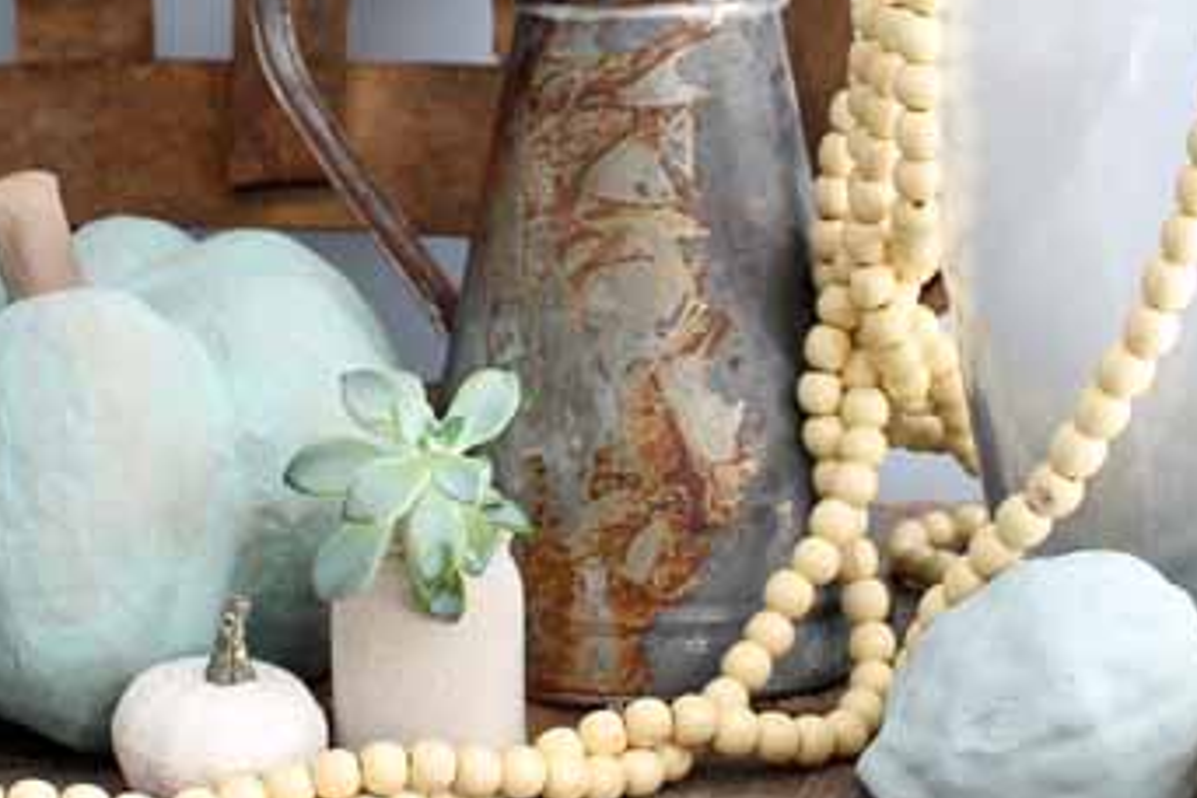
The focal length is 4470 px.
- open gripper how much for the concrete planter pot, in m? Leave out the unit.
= 0.05
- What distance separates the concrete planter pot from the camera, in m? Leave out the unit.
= 1.23
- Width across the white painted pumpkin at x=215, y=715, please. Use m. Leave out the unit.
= 0.05
